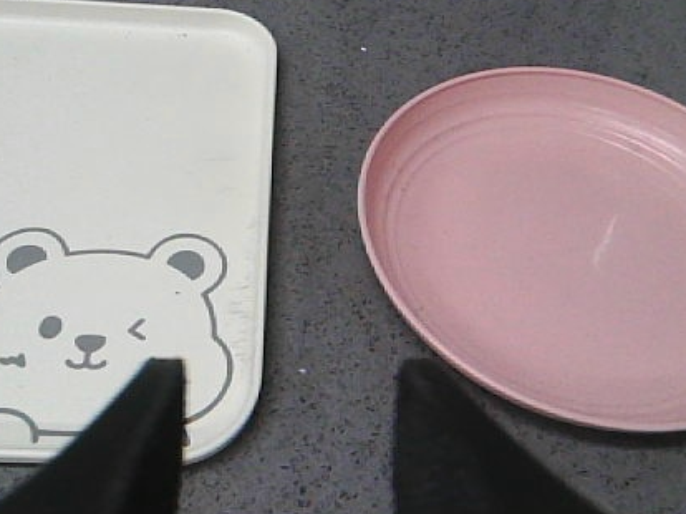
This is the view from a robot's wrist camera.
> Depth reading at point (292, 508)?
303 millimeters
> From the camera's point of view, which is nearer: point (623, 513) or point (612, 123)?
point (623, 513)
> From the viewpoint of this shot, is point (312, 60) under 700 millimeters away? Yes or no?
yes
